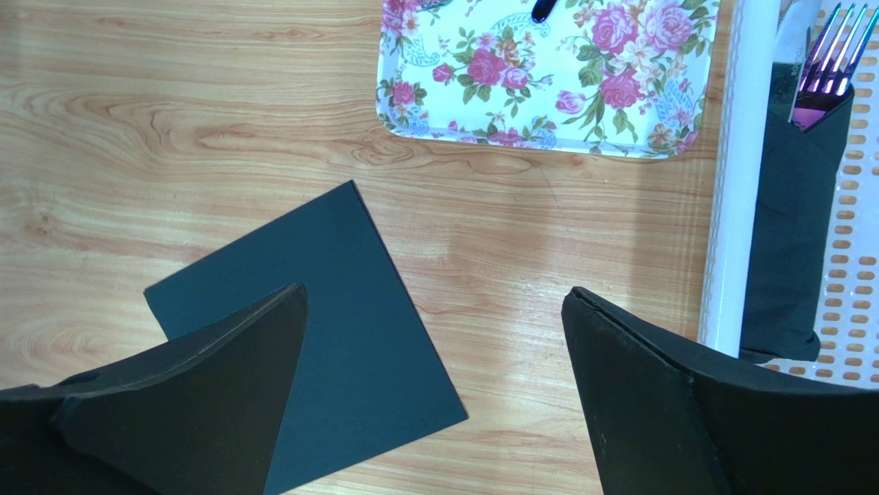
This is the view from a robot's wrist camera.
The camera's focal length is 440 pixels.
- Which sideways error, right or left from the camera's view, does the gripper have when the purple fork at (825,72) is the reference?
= left
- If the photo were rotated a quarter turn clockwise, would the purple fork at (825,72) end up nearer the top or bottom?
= bottom
